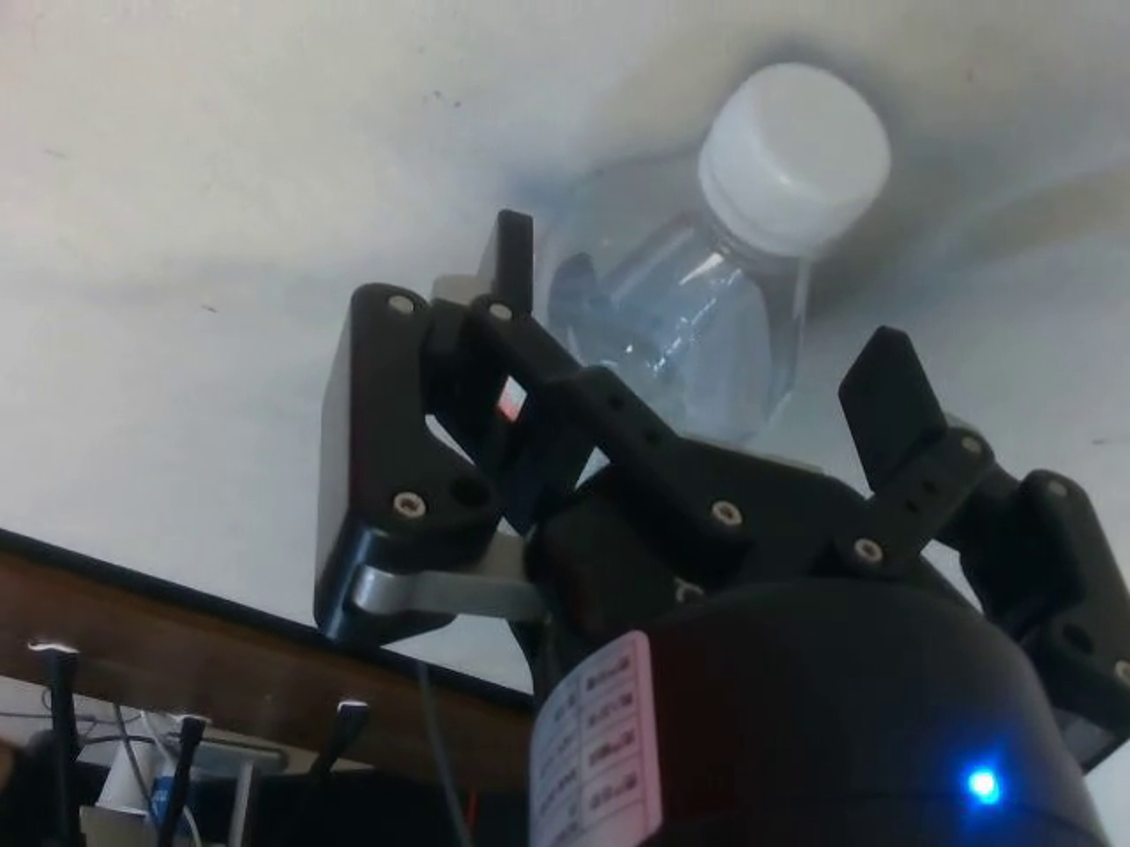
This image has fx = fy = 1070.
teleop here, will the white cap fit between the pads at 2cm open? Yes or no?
No
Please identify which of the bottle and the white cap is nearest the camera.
The white cap
